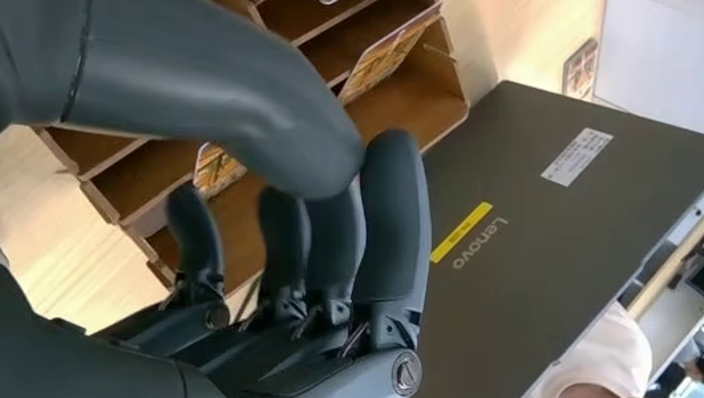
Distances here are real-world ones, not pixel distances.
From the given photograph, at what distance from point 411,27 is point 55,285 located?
0.273 metres

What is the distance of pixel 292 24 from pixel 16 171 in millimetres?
174

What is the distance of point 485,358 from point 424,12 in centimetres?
23.7

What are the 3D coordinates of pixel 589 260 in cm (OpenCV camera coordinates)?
(17.2, 4.5, 41.0)

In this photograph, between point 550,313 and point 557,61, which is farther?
point 557,61

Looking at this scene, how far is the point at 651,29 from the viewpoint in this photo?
645 mm

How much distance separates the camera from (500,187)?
0.499 metres

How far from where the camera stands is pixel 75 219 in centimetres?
35.3

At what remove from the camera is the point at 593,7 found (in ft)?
2.142

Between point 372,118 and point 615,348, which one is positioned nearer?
point 372,118

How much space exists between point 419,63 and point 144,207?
0.177m

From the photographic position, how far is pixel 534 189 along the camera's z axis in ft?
1.572

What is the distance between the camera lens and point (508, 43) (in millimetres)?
575

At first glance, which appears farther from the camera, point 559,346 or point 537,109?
point 537,109

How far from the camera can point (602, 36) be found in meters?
0.703

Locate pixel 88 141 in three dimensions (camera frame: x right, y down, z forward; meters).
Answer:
(-0.106, -0.023, 0.234)

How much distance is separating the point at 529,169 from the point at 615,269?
13.0 cm

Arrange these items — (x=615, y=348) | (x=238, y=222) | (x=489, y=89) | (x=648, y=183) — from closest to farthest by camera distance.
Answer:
(x=238, y=222) < (x=648, y=183) < (x=489, y=89) < (x=615, y=348)

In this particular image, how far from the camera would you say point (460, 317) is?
42.8cm

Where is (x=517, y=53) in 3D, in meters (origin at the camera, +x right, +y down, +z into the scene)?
(0.170, -0.148, 0.600)

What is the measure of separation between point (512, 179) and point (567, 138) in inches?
2.37

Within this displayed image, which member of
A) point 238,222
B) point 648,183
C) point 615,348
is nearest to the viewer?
point 238,222

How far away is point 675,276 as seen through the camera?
2771 mm
